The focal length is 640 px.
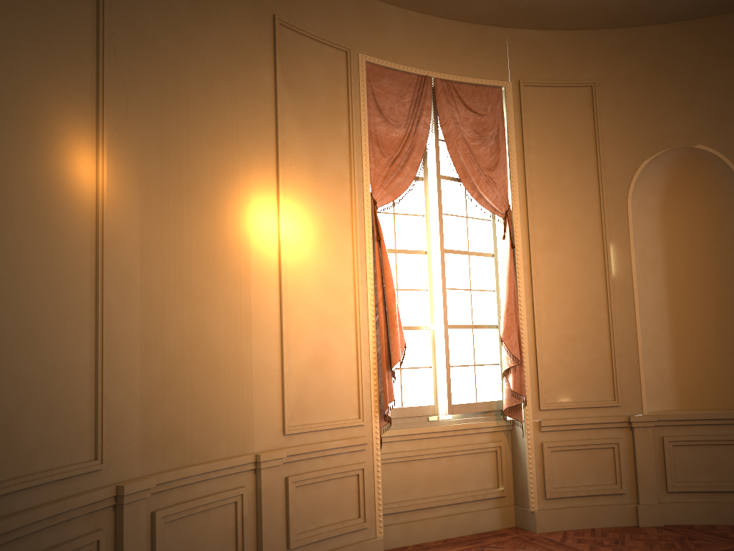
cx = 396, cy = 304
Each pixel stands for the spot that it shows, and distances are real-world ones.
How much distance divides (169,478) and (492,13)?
4368 mm

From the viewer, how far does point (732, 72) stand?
5394 millimetres

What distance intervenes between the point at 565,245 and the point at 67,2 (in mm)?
3975

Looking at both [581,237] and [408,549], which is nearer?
[408,549]

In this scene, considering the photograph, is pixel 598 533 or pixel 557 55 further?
pixel 557 55

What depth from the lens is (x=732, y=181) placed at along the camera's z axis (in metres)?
5.43

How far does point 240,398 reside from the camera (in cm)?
380

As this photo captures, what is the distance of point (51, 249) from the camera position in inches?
105

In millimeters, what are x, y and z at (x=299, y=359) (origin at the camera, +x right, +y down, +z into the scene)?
(-639, 359, 4218)

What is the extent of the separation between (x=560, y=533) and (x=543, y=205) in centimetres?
269

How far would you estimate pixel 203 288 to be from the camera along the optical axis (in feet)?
11.9

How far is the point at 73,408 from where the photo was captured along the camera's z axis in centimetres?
274

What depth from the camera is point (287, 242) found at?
167 inches

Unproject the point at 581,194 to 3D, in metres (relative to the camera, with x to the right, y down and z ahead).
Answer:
(1.59, -0.95, 5.47)

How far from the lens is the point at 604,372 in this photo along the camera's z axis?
533 cm

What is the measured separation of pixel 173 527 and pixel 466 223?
3.29 metres

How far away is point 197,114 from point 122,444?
6.23ft

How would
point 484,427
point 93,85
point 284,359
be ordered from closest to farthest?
point 93,85
point 284,359
point 484,427

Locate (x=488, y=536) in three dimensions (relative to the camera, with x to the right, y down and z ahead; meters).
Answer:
(0.73, 1.84, 5.06)

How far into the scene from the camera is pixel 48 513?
2.49m

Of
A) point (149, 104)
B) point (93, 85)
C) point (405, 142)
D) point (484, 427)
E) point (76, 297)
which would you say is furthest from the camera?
point (484, 427)

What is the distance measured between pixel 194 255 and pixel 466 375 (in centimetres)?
251
